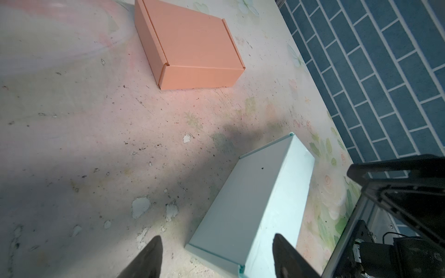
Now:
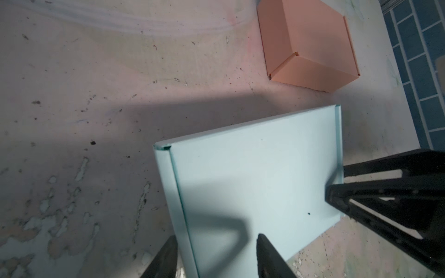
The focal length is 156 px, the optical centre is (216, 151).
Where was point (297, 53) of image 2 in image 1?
[167, 64]
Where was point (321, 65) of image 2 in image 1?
[200, 68]
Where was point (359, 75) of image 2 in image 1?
[244, 68]
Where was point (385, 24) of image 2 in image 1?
[281, 15]
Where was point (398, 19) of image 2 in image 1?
[292, 9]
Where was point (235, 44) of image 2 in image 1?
[113, 64]
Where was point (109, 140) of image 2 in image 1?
out of view
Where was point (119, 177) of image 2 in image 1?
out of view
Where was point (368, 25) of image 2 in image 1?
[265, 19]
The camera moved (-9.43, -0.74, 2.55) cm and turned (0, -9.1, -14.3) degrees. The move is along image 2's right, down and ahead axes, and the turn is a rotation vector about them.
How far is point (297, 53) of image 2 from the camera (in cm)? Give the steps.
Same point in image 1: (167, 64)
Lens distortion: small, but non-square pixels can throw off triangulation
Depth ≈ 17.7 cm
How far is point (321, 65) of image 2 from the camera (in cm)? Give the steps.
Same point in image 1: (200, 68)
Lens distortion: small, but non-square pixels can throw off triangulation
Depth ≈ 19.8 cm
